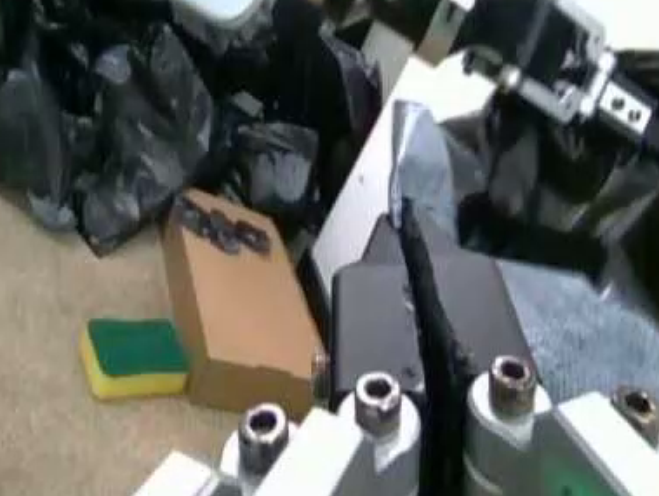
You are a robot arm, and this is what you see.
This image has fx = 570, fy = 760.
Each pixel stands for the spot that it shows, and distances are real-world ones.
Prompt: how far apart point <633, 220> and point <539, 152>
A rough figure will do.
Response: 6 centimetres

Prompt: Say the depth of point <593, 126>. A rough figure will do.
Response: 28 centimetres

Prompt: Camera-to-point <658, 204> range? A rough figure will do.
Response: 29 centimetres

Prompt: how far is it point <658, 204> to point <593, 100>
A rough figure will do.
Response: 6 centimetres

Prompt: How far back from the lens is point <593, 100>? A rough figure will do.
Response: 27 centimetres

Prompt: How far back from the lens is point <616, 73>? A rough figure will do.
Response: 27 centimetres

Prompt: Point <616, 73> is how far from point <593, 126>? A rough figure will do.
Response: 2 centimetres

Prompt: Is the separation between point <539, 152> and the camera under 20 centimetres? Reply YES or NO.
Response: NO

